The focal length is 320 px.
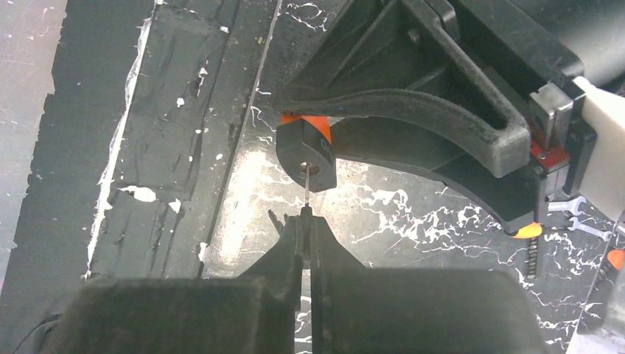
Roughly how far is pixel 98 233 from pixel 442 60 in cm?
30.4

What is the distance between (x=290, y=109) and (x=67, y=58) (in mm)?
212

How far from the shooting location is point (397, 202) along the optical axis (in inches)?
15.48

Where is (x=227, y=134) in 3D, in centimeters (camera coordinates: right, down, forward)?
(-8.3, -4.4, 31.1)

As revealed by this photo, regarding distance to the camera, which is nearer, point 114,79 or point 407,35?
point 407,35

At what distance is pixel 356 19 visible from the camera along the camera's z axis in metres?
0.142

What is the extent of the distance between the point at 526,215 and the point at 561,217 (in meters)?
0.506

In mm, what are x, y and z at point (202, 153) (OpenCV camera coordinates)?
(-106, -26, 305)

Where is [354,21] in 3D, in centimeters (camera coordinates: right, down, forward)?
(1.9, -7.2, 14.3)

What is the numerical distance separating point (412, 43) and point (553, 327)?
68.6 cm

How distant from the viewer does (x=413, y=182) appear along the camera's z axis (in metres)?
0.397

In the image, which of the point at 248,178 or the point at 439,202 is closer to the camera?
the point at 248,178

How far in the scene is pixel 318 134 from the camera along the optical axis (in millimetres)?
163

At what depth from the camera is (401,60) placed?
129 millimetres

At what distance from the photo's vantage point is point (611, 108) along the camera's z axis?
3.18 inches

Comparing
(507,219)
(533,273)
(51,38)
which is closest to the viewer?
(507,219)

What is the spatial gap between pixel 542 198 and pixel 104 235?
1.057 feet

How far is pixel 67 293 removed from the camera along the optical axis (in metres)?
0.280

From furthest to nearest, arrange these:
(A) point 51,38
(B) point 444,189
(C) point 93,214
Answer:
(B) point 444,189, (C) point 93,214, (A) point 51,38

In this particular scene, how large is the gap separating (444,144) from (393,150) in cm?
2.7

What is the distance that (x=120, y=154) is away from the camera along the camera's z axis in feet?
0.905

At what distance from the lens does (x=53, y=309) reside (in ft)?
0.912
